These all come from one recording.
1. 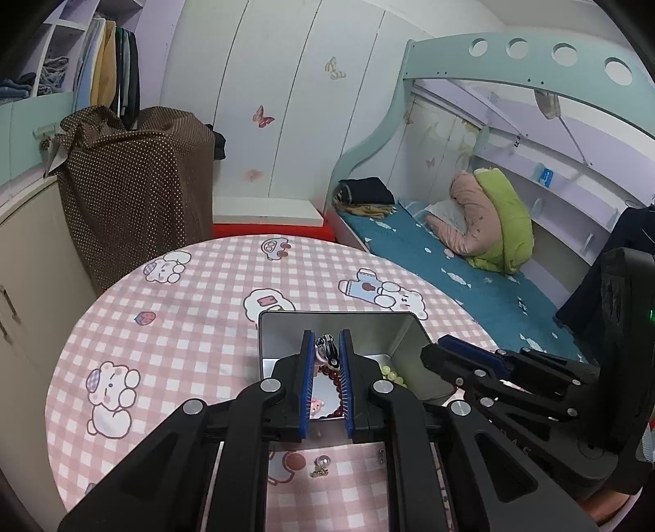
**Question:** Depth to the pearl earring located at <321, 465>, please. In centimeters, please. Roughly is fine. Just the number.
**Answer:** 16

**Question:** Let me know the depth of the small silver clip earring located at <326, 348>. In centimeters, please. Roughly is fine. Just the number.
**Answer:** 13

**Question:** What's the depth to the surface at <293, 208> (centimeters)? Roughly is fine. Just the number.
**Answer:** 144

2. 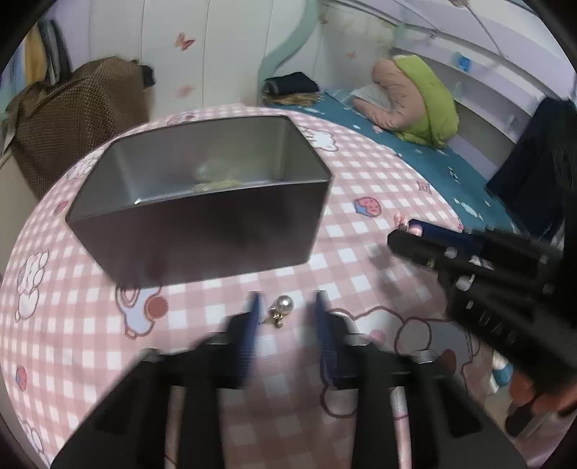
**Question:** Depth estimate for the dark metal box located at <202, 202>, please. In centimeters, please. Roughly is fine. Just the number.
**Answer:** 9

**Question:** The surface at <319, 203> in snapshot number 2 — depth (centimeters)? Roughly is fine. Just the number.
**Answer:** 11

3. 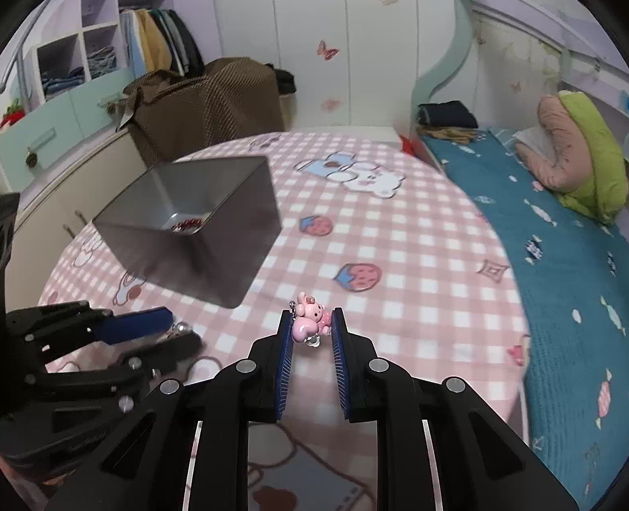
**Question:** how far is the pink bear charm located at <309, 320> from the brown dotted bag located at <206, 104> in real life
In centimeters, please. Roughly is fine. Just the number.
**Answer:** 85

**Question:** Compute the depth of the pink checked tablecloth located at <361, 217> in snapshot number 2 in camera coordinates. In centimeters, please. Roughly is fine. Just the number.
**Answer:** 19

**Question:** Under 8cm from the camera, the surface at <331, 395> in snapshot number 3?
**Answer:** Nope.

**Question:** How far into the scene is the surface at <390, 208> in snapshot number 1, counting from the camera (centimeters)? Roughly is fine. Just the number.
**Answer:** 151

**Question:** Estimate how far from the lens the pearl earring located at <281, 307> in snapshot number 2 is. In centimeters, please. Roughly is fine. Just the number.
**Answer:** 13

